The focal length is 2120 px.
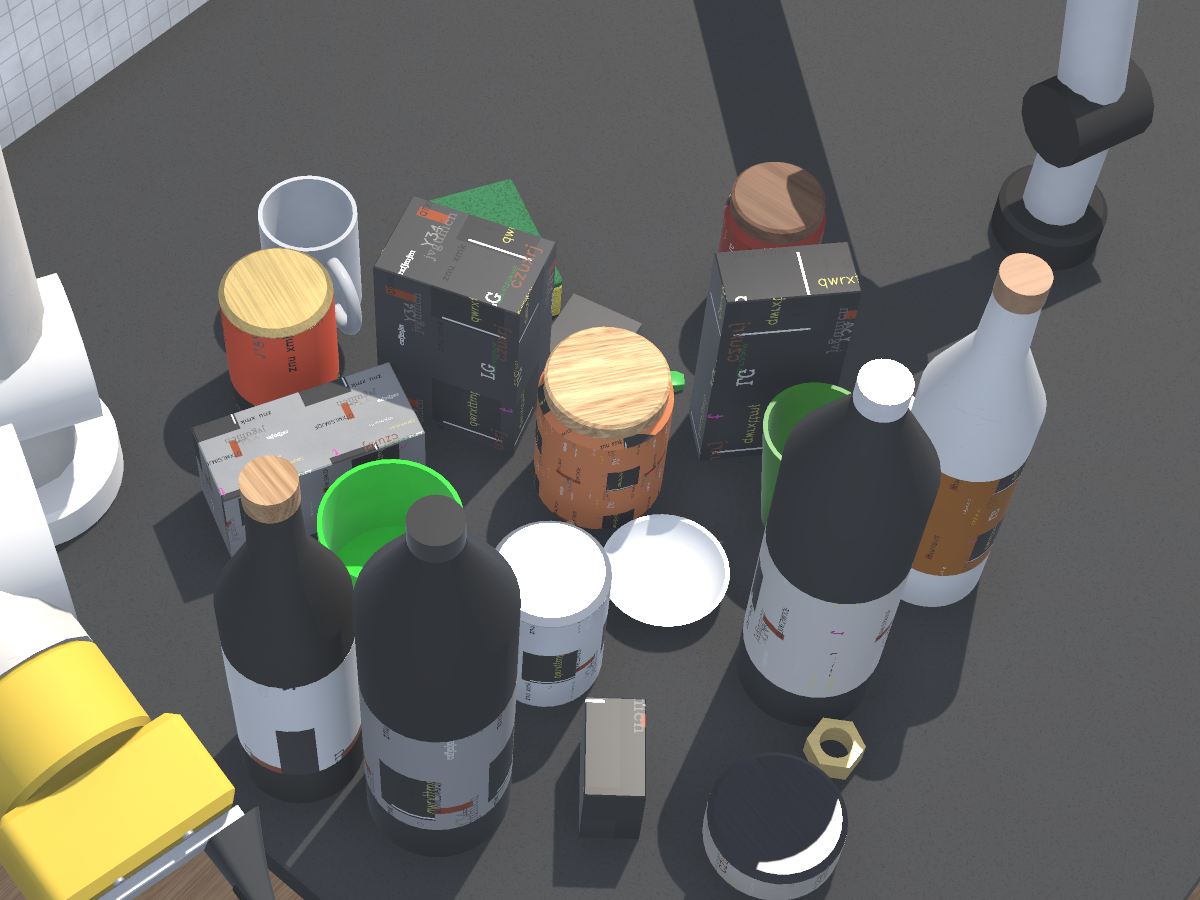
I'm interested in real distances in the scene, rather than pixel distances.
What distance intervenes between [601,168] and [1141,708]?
0.562m

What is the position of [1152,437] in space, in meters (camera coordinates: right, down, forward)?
(0.386, -0.009, 1.483)

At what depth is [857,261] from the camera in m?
1.557

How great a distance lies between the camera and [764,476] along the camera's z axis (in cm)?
137.5

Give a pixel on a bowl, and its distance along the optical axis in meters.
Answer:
[666,570], 1.394 meters

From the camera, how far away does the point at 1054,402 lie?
58.86 inches

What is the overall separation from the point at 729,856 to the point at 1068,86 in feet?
1.891

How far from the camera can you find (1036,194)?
153.0 cm

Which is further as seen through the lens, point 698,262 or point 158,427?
point 698,262

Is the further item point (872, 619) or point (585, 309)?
point (585, 309)

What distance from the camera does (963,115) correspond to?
5.397 feet

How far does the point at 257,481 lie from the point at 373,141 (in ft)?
1.924

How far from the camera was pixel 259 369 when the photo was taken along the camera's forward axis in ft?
4.549

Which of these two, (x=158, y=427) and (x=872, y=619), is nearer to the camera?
(x=872, y=619)

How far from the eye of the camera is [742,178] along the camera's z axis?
1.433m

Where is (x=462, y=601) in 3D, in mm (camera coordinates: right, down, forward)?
(-69, 76, 1069)

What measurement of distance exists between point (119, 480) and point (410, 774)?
0.342 m

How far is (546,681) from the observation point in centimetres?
130.5
